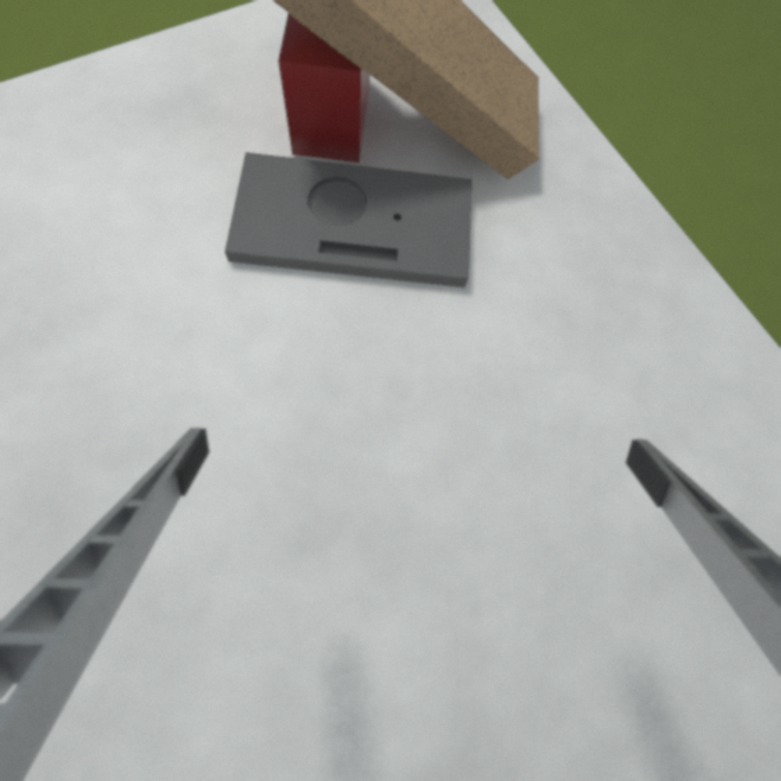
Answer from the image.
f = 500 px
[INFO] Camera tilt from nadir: 18 deg
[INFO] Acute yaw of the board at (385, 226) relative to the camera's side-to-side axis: 5 deg
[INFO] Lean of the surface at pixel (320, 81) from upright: 0 deg
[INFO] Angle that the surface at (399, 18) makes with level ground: 34 deg
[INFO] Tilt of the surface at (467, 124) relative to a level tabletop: 90 deg
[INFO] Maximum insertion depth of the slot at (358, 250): 6mm
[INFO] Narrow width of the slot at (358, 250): 7mm
